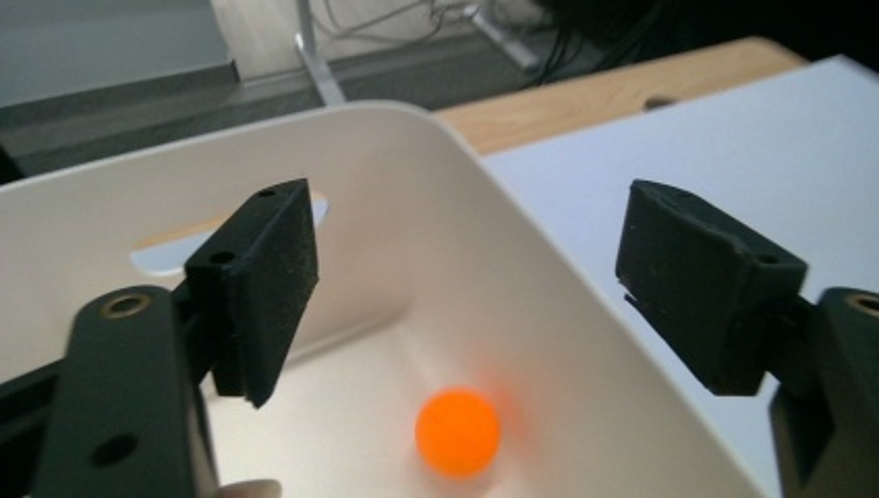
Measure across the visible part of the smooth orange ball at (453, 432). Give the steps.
Real size: about 4.2 cm
Endpoints: (415, 432), (498, 432)
Apparent size = 498 - 415 = 83 px
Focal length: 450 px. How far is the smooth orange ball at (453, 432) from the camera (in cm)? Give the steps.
Depth = focal length * real size / apparent size = 450 * 4.2 / 83 = 22.8 cm
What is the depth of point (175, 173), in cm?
16.3
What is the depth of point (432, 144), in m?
0.182
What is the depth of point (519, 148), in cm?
40.1
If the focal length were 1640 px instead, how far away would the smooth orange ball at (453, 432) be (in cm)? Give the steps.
Depth = focal length * real size / apparent size = 1640 * 4.2 / 83 = 83.0 cm
